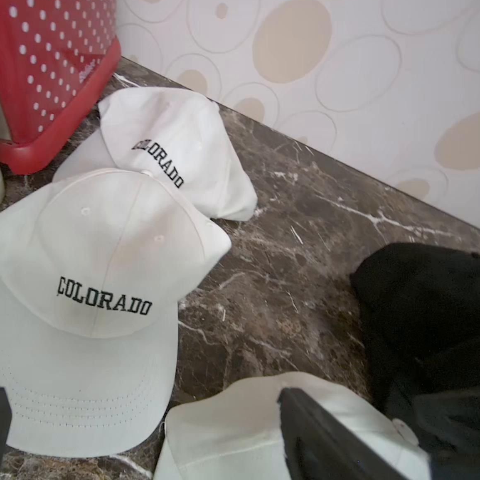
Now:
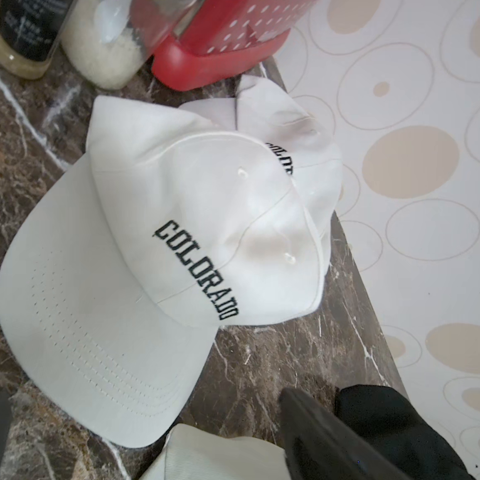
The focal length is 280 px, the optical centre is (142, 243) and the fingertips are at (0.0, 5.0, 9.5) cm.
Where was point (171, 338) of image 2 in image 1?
[125, 350]
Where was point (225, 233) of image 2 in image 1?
[96, 261]
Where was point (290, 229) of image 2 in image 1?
[157, 213]
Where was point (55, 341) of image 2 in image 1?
[21, 414]
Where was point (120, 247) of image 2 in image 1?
[42, 318]
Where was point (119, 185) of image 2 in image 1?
[21, 275]
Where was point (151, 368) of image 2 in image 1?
[115, 383]
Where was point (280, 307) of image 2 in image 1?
[178, 276]
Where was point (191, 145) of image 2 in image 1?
[47, 215]
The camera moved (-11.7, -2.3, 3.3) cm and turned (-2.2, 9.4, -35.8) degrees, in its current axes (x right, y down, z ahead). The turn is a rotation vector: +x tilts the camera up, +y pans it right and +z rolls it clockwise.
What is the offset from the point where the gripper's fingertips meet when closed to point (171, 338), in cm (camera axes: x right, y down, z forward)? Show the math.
Same point in image 1: (125, 350)
Lens distortion: small
With the camera's turn undone = (125, 350) rotated by (2.2, -9.4, 35.8) degrees = (23, 298)
Shift in x = 23 - 171 = -148 px
Pixels from centre = 23 - 142 = -119 px
Depth = (focal length * move right - pixels from centre * move ahead) / shift = (280 * (-11.7) - (-119) * 3.3) / (-148) = (-3276 - (-392.7)) / (-148) = -2883.3 / (-148) = 19.5 cm
Right of the camera: about 2.1 cm
Down from the camera: about 6.2 cm
Offset = (right, down, depth) - fingertips = (2.1, 6.2, 19.5) - (0.0, 5.0, 9.5) = (2.1, 1.2, 10.0) cm
Is that point where the fingertips would close? no
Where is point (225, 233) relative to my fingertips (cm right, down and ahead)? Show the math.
Same point in image 1: (96, 261)
Lens distortion: small
With the camera's turn undone = (96, 261) rotated by (2.2, -9.4, 35.8) degrees = (51, 206)
Shift in x = 51 - 225 = -174 px
Pixels from centre = 51 - 142 = -91 px
Depth = (focal length * move right - pixels from centre * move ahead) / shift = (280 * (-11.7) - (-91) * 3.3) / (-174) = (-3276 - (-300.3)) / (-174) = -2975.7 / (-174) = 17.1 cm
Right of the camera = (x - centre x) * depth / focal length = (225 - 142) * 17.1 / 280 = 5.1 cm
Down from the camera = (y - centre y) * depth / focal length = (233 - 243) * 17.1 / 280 = -0.6 cm
Offset = (right, down, depth) - fingertips = (5.1, -0.6, 17.1) - (0.0, 5.0, 9.5) = (5.1, -5.6, 7.6) cm
Is that point where the fingertips would close? no
